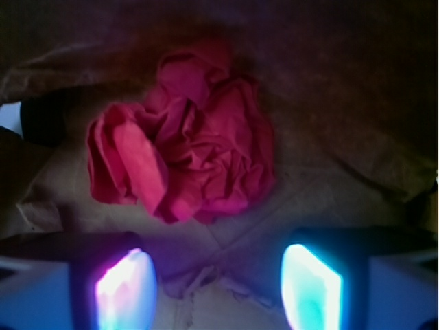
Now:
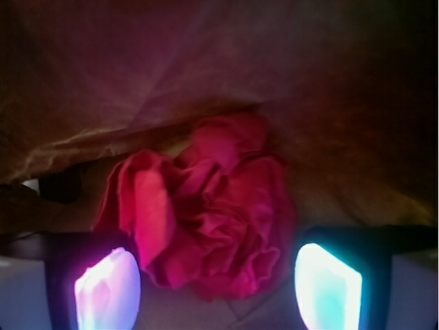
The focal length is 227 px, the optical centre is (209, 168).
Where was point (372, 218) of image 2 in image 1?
[351, 157]
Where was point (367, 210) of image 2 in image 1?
[347, 150]
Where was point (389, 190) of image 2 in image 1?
[370, 128]
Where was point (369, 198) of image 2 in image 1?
[349, 137]
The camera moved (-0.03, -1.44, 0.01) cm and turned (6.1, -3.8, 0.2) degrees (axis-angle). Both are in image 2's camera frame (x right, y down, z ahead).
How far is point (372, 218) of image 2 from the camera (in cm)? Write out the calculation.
Same point in image 1: (351, 157)
Lens distortion: too large to triangulate
Depth ~ 8.3 cm
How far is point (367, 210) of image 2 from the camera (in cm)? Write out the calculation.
Same point in image 1: (347, 150)
Lens distortion: too large to triangulate
Depth ~ 8.3 cm
